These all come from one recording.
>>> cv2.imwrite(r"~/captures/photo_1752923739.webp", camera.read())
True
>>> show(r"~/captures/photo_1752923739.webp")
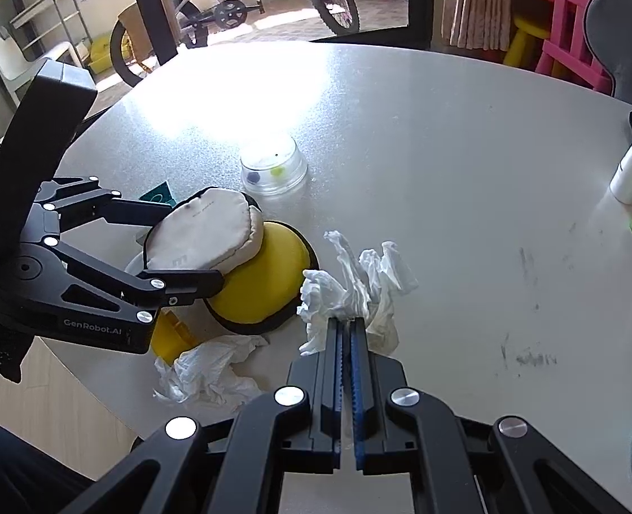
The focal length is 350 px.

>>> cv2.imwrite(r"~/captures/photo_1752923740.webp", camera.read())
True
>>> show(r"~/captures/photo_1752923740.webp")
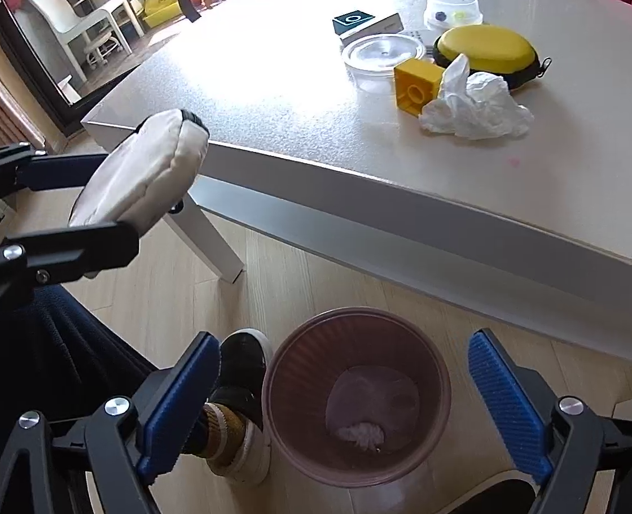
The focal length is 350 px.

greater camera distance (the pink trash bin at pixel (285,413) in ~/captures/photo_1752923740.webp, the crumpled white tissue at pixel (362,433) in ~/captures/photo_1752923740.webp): the crumpled white tissue
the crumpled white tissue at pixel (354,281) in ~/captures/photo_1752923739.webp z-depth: 13.0 centimetres
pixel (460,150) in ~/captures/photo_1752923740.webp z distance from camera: 18.2 centimetres
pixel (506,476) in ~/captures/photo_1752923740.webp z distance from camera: 40.1 centimetres
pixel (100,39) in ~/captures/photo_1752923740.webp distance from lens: 189.9 centimetres
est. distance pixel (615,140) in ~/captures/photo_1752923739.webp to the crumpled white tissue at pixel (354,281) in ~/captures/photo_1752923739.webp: 37.6 centimetres
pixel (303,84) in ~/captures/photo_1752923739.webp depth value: 39.5 centimetres
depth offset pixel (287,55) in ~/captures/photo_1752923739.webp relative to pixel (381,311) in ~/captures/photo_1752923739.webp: 33.7 centimetres
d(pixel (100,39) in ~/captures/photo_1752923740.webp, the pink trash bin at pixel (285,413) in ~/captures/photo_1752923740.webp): 288.6 centimetres
